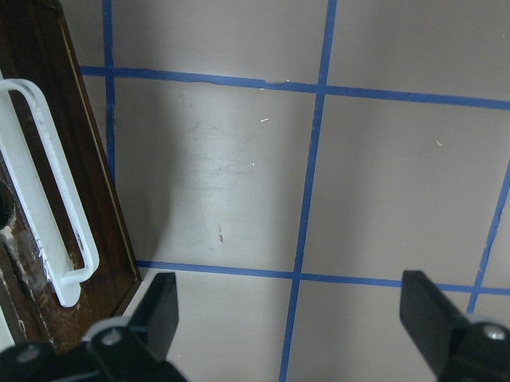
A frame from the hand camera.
[request] What lateral offset do the fingertips have to make up to be aligned with the handle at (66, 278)?
[1] 17.3 centimeters to the right
[2] 17.3 centimeters to the left
[reply] [2] 17.3 centimeters to the left
[request] I'd like the distance from the camera to the handle.
[1] 30.3 centimeters
[2] 16.3 centimeters
[reply] [1] 30.3 centimeters
